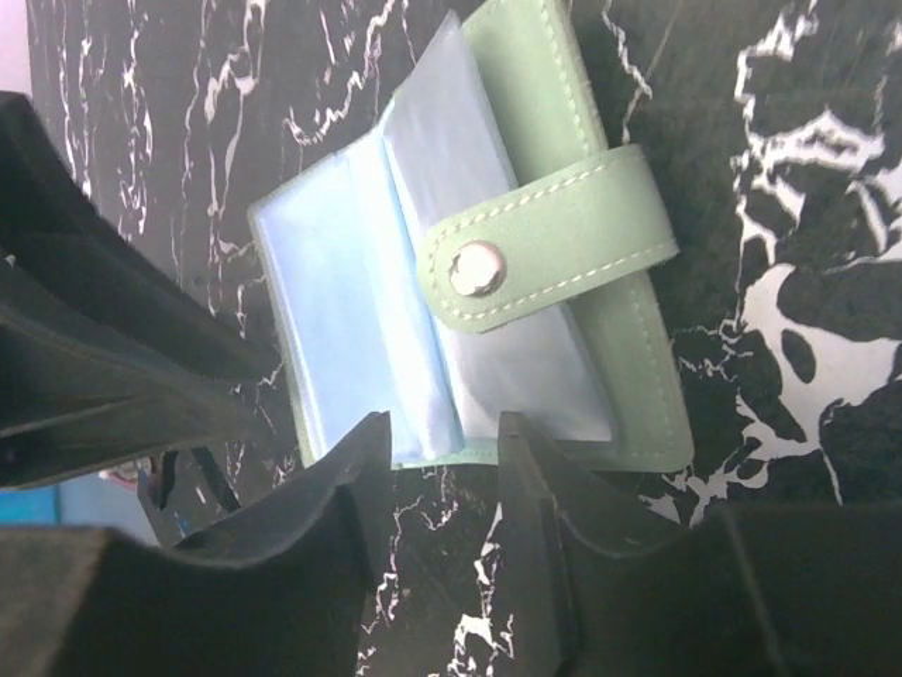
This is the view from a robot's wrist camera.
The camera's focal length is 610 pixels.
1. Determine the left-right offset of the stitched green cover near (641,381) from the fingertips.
Just about 42 mm right.
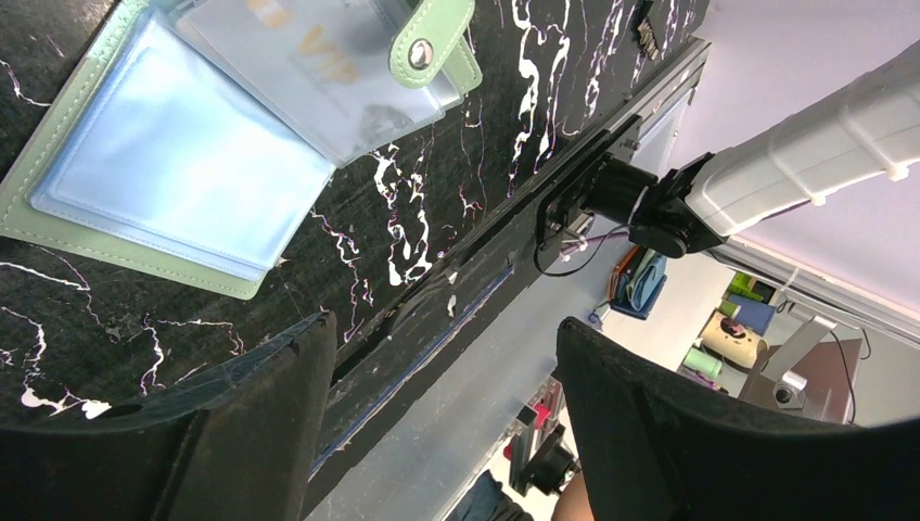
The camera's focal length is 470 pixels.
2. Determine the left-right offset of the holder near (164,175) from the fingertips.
Just about 97 mm left.
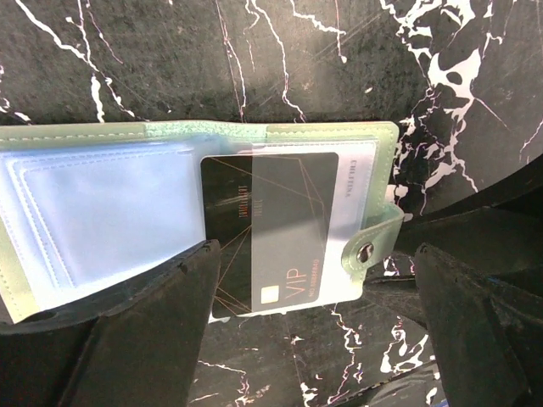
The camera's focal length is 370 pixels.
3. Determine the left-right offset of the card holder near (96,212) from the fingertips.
Just about 78 mm left.
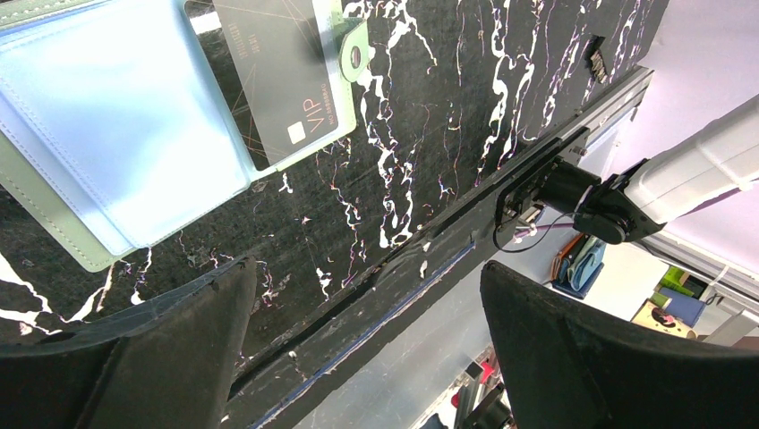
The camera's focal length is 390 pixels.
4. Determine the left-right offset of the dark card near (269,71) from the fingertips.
Just about 45 mm left.
